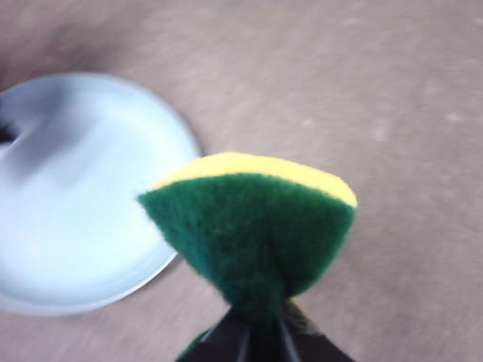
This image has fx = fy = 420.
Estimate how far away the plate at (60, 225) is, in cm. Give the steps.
Physical size ≈ 20.1 cm
Edges: (43, 315), (101, 74)
Size in pixels = √((101 - 43)² + (315 - 74)²) = 248 px
Distance = focal length × physical size / size in pixels = 420 × 20.1 / 248 = 34.0 cm
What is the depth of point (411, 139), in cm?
42.8
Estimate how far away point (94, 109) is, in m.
0.367
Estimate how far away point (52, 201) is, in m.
0.341
